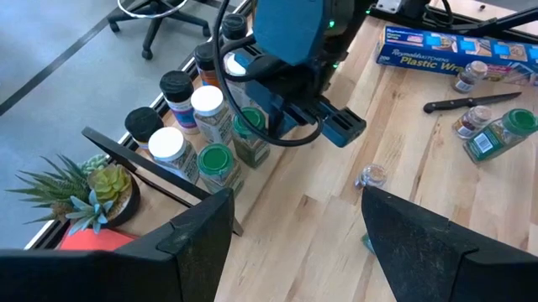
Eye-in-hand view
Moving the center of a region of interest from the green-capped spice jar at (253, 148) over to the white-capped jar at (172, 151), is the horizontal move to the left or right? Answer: left
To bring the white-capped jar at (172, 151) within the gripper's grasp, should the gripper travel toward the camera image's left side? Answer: yes
